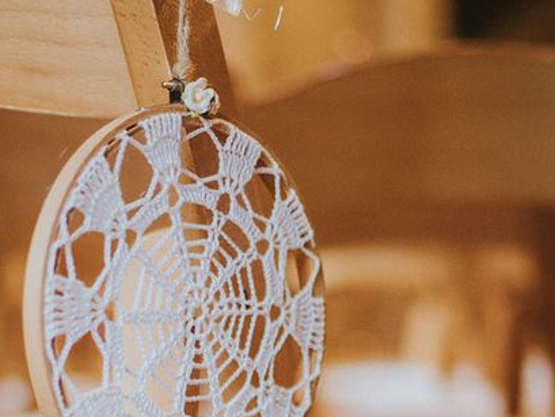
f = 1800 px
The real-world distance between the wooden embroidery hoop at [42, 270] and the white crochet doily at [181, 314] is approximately 7.0 cm.
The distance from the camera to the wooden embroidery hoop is 66.5 cm.
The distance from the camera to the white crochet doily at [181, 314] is 71.0 cm.
